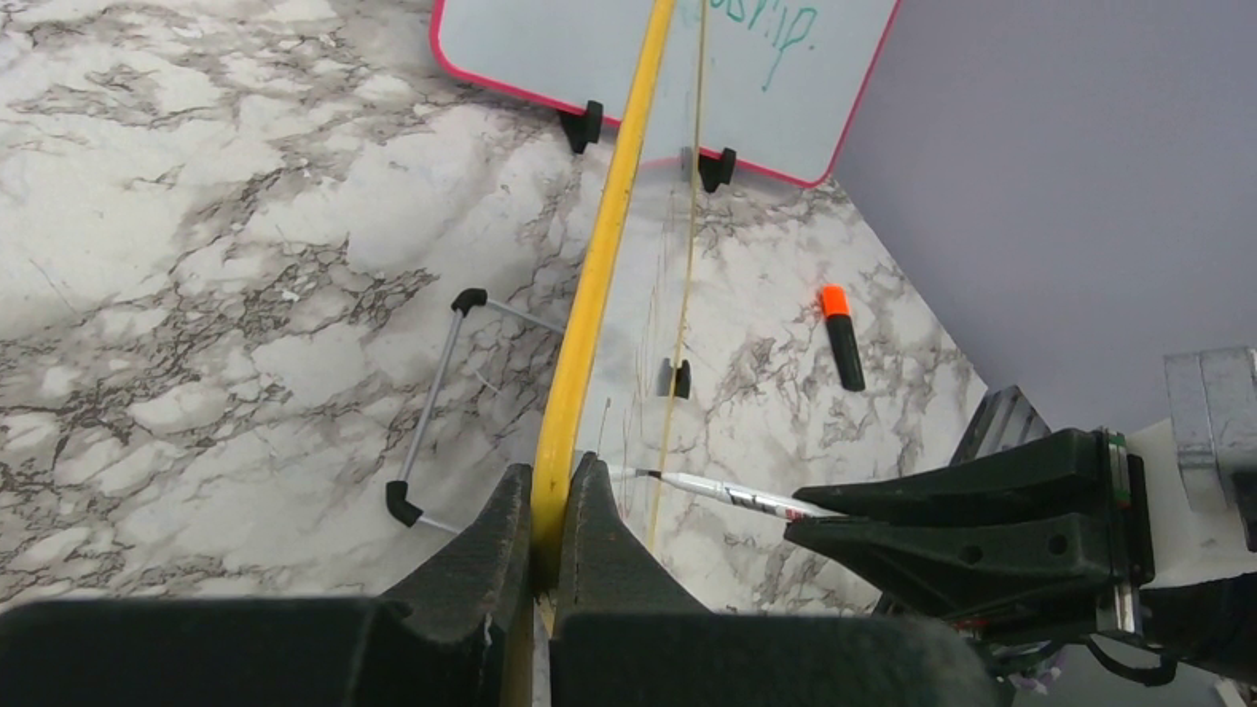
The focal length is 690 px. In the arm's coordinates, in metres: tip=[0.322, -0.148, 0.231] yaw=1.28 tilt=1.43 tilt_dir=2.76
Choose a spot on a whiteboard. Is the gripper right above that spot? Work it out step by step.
Whiteboard: pixel (540, 48)
Where the gripper would land: (324, 644)
Gap right in the image ≈ 0.067 m
Gap up in the image ≈ 0.412 m
Image right, in the arm's axes = (cos(yaw), sin(yaw)) = (cos(1.28), sin(1.28)) = (0.287, 0.958)
Image up, in the arm's axes = (-sin(yaw), cos(yaw)) = (-0.958, 0.287)
Move = gap right × image right + gap up × image up = 0.067 × (0.287, 0.958) + 0.412 × (-0.958, 0.287) = (-0.375, 0.182) m
Target = tip + move = (0.322, -0.148) + (-0.375, 0.182) = (-0.053, 0.034) m
Length of the move = √((-0.375)² + 0.182²) = 0.417 m
Lined up (within 0.02 m)? 0.417 ≥ 0.02, so no
